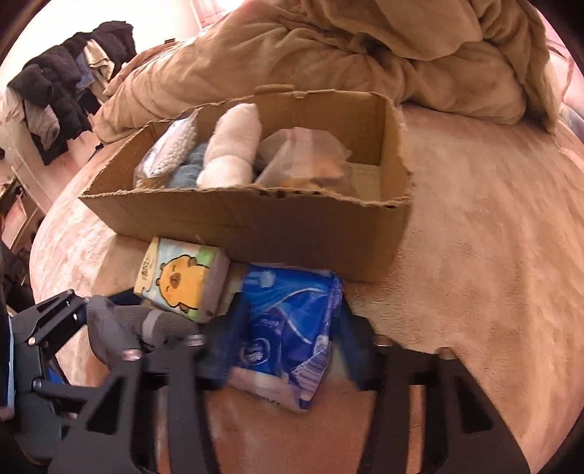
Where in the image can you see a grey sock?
(120, 328)

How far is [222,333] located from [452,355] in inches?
3.66

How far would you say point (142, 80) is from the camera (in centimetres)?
35.4

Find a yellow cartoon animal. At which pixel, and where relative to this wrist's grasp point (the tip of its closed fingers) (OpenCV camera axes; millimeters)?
(182, 277), offset (-62, -14, -11)

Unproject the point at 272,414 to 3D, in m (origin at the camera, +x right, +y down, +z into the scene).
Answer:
(-0.008, 0.089, 0.089)

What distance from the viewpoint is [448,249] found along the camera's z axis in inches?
4.69

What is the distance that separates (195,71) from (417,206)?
1.232 feet

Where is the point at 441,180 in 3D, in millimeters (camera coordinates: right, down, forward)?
(130, -50, 155)

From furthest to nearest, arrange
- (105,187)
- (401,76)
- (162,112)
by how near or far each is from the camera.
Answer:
(162,112), (401,76), (105,187)

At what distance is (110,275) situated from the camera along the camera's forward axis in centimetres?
16.2

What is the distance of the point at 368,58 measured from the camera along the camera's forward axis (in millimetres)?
231

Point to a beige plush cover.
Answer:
(493, 255)

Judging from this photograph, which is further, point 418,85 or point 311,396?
point 418,85

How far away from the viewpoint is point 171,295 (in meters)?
0.11

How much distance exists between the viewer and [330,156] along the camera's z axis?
0.12 meters

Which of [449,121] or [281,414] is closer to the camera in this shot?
[281,414]

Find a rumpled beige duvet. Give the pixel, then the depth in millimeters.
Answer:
(365, 55), 233 millimeters

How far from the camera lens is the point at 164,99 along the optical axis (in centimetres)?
34.2

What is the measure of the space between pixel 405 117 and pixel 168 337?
32.8cm

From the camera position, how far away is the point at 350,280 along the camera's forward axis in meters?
0.12

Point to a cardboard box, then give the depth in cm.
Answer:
[241, 222], 10.0 cm

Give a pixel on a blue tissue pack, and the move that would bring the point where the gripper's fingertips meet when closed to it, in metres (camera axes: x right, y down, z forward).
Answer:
[288, 320], offset (-0.001, 0.001, -0.031)

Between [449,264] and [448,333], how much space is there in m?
0.04
